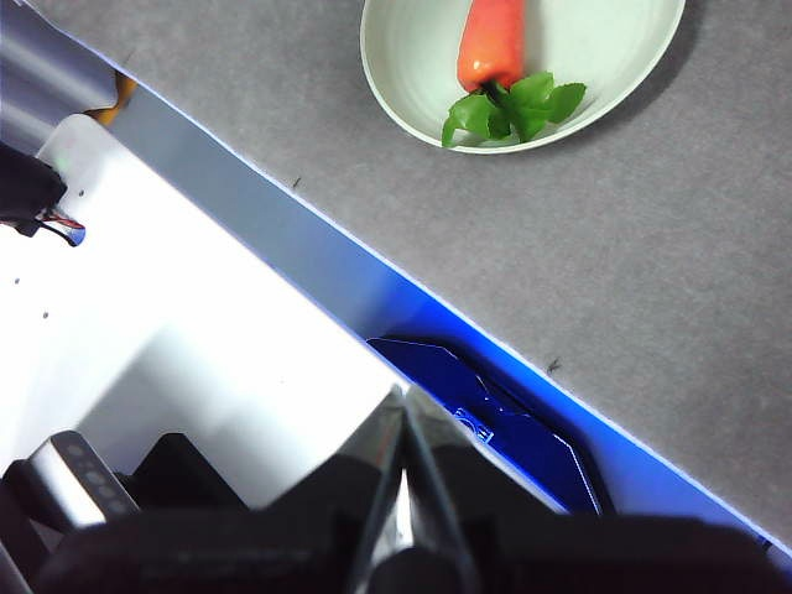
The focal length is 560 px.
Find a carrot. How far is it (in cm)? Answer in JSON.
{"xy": [493, 37], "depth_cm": 32.4}
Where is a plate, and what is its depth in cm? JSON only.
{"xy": [603, 43], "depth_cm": 33.7}
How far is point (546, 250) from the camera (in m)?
0.333
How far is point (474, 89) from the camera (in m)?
0.337
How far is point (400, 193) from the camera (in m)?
0.373
